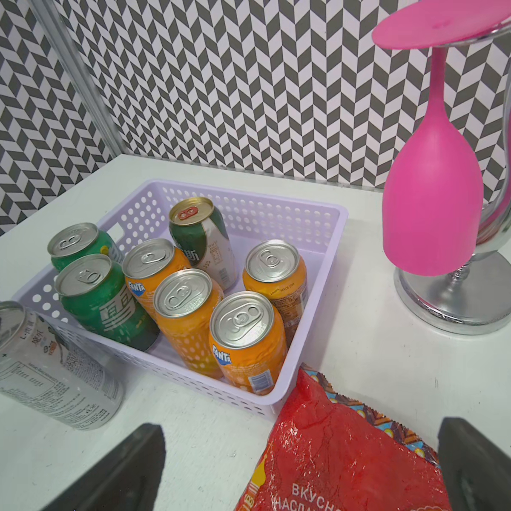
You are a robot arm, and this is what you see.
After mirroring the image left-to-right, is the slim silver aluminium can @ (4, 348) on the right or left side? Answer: Right
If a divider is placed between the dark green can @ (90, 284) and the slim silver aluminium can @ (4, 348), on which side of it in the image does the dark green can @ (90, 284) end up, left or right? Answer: Right
